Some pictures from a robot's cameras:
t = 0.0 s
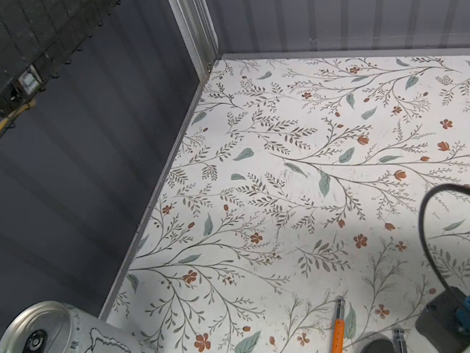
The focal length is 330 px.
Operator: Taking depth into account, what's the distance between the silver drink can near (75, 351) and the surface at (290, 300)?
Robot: It comes to 20.7 cm.
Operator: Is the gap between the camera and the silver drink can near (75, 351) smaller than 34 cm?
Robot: Yes
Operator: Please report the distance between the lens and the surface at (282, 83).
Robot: Around 57.3 cm.
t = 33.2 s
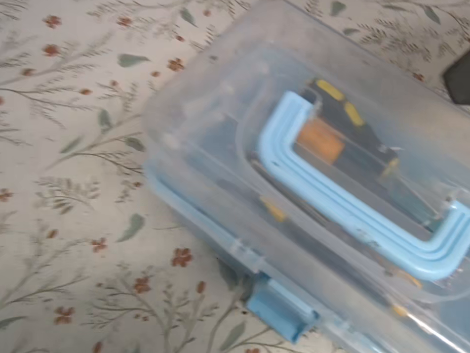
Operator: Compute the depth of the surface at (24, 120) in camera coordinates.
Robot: 34.9 cm, roughly.
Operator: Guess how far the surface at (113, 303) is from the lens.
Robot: About 27.1 cm from the camera.
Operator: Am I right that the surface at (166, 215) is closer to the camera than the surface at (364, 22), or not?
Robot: Yes
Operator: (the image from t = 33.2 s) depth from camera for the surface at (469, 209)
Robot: I'd say 16.9 cm.
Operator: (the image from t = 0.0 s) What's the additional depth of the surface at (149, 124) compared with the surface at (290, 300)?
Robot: Depth difference is 19.8 cm.
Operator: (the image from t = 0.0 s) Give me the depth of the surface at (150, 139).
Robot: Its depth is about 55.9 cm.
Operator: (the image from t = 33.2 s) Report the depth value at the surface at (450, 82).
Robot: Roughly 14.2 cm from the viewpoint.
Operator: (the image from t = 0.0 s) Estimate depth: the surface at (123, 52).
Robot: I'd say 50.1 cm.
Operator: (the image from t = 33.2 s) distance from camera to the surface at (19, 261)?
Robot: The surface at (19, 261) sits about 28.8 cm away.
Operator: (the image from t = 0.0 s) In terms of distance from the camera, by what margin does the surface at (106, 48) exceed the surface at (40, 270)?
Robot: Roughly 8.4 cm.
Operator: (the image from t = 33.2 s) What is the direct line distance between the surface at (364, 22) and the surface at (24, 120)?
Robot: Best guess: 38.9 cm.
